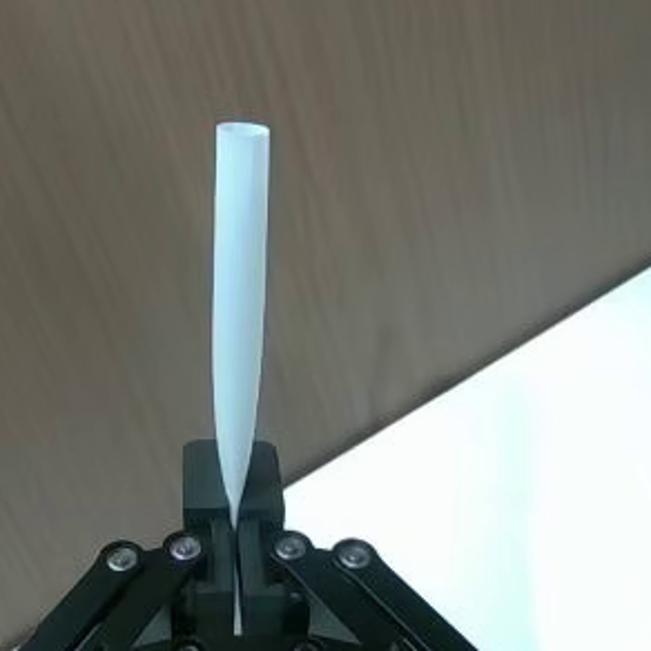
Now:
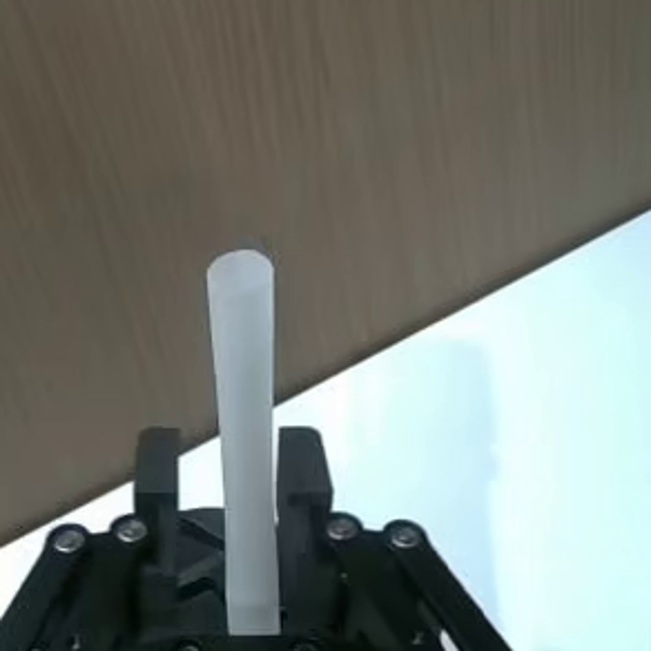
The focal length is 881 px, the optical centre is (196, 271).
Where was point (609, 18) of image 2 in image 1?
[578, 100]
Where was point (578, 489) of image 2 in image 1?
[570, 557]
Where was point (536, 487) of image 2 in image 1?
[530, 557]
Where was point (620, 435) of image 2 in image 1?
[609, 502]
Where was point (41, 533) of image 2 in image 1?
hidden
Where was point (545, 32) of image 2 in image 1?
[516, 119]
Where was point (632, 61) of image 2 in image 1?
[604, 136]
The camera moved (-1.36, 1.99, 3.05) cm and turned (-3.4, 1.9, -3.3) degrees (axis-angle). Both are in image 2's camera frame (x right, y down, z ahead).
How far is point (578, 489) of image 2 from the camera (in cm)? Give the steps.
Match in image 1: (570, 557)
Lens distortion: small
Corrected for the turn = (570, 557) rotated by (3.4, -1.9, 3.3) degrees = (515, 516)
Shift in x = 515 - 578 = -63 px
Pixels from centre = 515 - 196 = 319 px
Depth = (focal length * move right - pixels from centre * move ahead) / shift = (881 * (-1.36) - 319 * 3.05) / (-63) = (-1198.16 - 972.95) / (-63) = -2171.11 / (-63) = 34.5 cm
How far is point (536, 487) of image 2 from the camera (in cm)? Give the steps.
Match in image 1: (530, 557)
Lens distortion: small
Corrected for the turn = (530, 557) rotated by (3.4, -1.9, 3.3) degrees = (476, 515)
Shift in x = 476 - 536 = -60 px
Pixels from centre = 476 - 196 = 280 px
Depth = (focal length * move right - pixels from centre * move ahead) / shift = (881 * (-1.36) - 280 * 3.05) / (-60) = (-1198.16 - 854) / (-60) = -2052.16 / (-60) = 34.2 cm
